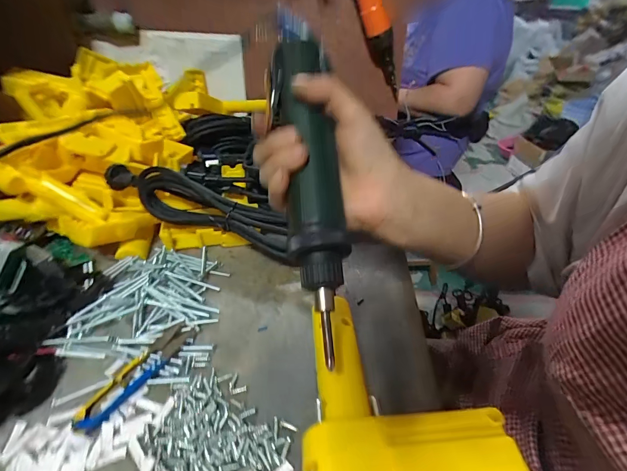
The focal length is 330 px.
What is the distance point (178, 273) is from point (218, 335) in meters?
0.10

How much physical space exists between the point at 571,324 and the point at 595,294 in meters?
0.03

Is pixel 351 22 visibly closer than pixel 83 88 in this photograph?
No

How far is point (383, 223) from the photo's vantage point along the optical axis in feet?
0.81

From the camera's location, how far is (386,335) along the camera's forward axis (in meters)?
0.30

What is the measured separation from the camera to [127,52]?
588 millimetres

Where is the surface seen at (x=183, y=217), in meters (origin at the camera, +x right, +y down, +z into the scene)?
(-0.153, -0.022, 0.391)

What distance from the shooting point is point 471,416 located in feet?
0.63

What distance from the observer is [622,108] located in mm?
222

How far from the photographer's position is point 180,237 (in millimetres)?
416

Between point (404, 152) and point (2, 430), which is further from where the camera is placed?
point (404, 152)

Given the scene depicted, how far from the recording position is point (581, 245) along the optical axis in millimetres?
266

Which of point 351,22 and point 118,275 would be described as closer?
point 118,275

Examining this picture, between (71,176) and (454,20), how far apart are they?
3.469 ft

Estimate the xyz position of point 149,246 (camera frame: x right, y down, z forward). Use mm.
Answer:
(-200, 13, 404)

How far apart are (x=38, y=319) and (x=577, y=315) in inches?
16.54

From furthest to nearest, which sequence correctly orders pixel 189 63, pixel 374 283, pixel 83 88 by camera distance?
pixel 189 63
pixel 83 88
pixel 374 283

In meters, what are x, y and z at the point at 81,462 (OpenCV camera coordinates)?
(-0.153, 0.149, 0.218)

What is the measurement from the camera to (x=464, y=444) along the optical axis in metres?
0.18

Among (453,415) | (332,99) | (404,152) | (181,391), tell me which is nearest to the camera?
(453,415)

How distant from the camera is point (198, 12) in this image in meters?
0.63

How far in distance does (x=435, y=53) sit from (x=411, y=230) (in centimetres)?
96.8

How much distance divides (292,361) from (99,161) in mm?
351
